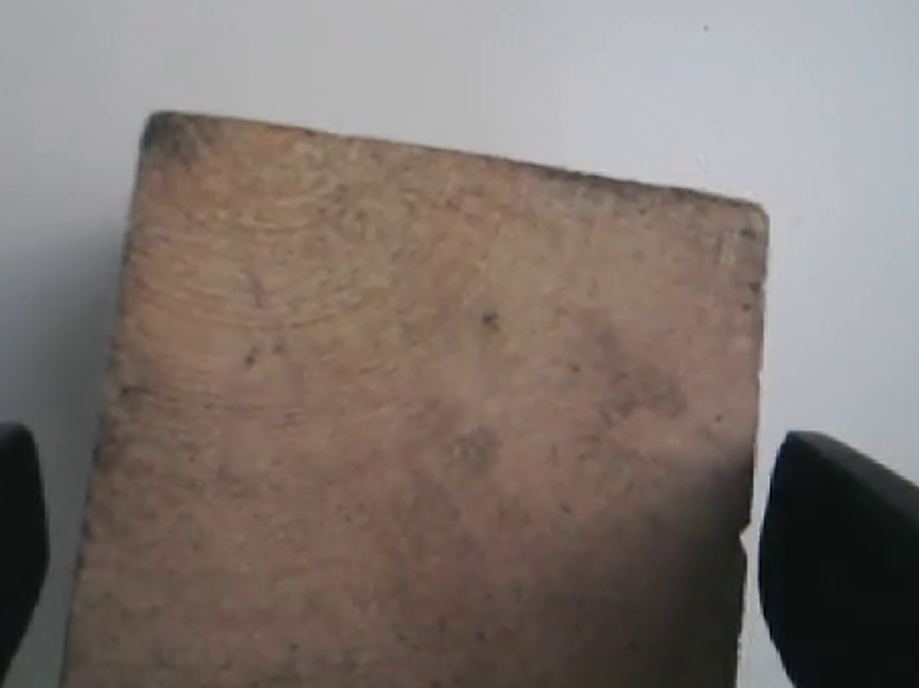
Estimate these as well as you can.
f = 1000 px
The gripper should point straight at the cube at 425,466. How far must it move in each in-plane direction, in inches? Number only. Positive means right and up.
[0.1, 0.7]
